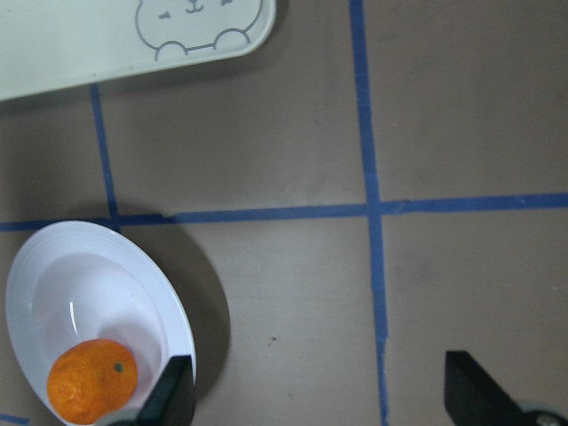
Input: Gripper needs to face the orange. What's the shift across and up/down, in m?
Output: 0.181 left, then 0.105 down
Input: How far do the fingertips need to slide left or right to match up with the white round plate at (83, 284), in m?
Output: 0.214 left
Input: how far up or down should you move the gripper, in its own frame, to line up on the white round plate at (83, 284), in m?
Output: 0.036 down
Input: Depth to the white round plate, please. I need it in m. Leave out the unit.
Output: 0.408
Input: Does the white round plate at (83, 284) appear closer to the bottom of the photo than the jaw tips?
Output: no
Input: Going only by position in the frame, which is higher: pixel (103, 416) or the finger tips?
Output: the finger tips
